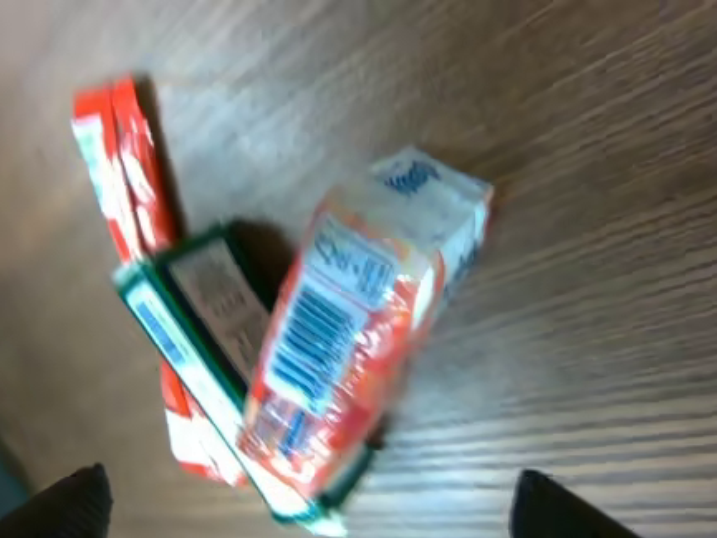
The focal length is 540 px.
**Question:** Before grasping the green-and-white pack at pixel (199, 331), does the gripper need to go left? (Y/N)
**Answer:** Y.

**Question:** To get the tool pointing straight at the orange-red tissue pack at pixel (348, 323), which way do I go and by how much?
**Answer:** Right by 0.8cm, then up by 2.3cm.

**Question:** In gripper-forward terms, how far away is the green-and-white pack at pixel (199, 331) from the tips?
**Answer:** 6.6cm.

